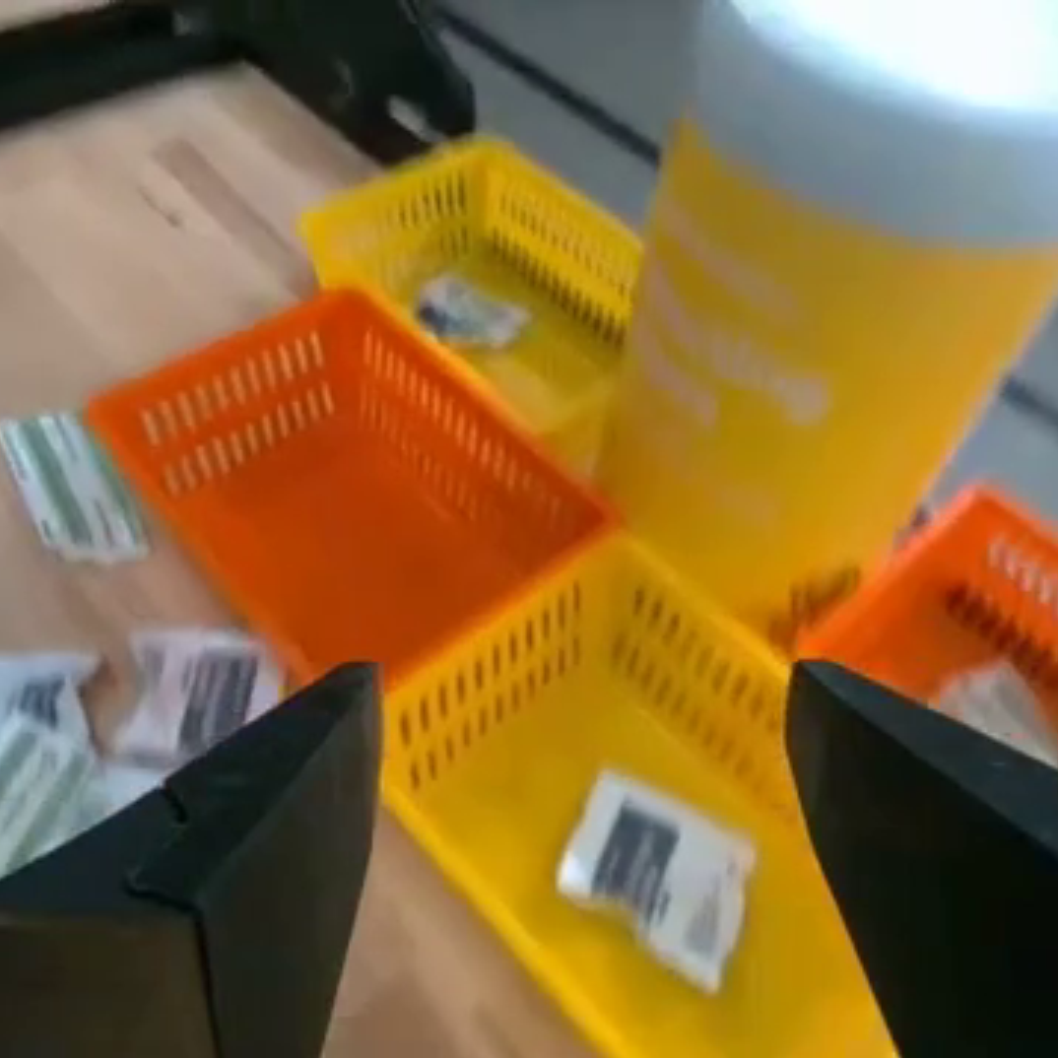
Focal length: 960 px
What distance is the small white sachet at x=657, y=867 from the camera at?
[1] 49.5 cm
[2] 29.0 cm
2
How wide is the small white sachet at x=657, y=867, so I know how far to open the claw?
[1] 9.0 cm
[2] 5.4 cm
2
